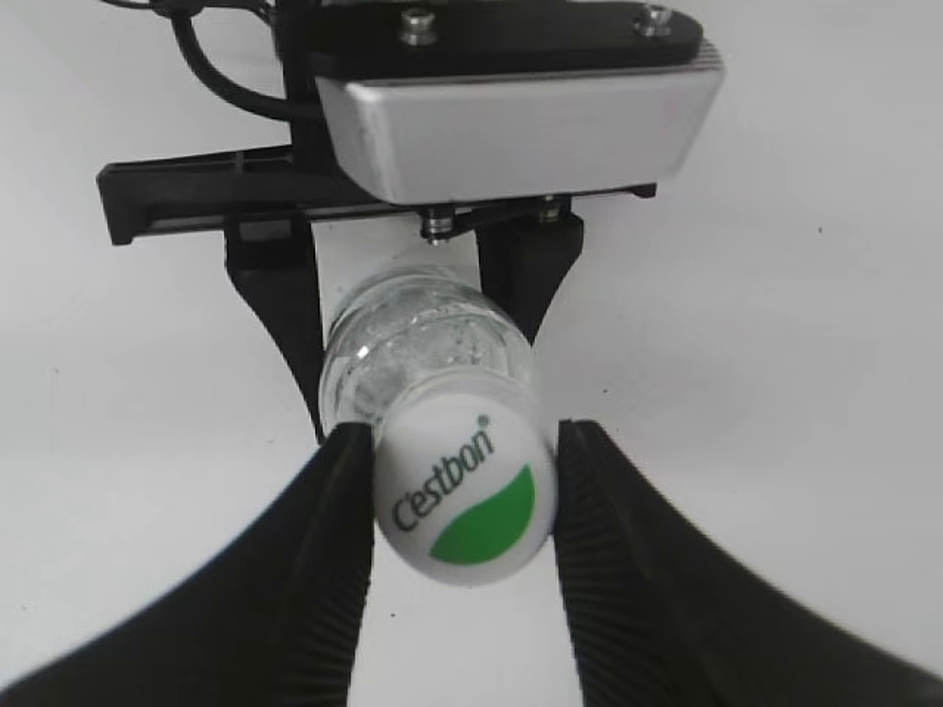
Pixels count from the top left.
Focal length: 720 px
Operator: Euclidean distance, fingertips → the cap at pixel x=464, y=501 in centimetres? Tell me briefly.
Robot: It's 0.6 cm.
